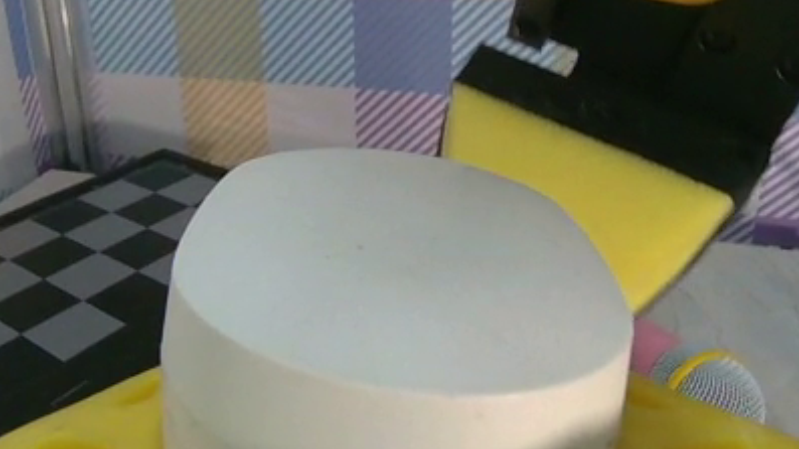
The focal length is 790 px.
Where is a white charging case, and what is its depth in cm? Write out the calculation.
Location: (399, 331)
Edge pixels: (164, 371), (626, 371)
Apparent size = 626 − 164 = 462 px
True size ≈ 3.6 cm
Distance from the camera = focal length × true size ÷ apparent size = 790 × 3.6 ÷ 462 = 6.2 cm
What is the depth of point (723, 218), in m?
0.144
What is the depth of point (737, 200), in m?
0.148
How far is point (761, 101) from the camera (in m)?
0.154
